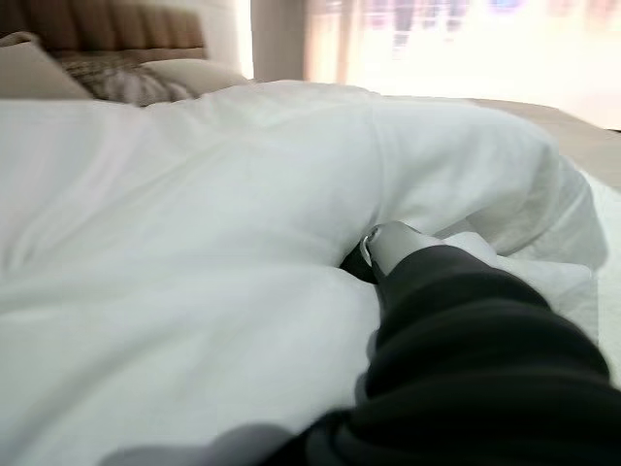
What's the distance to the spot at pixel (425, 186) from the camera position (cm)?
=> 10.9 cm
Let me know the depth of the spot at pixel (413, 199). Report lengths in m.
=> 0.108 m
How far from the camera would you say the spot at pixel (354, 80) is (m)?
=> 2.936 m
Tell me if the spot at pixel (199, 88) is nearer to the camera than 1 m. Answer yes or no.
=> no
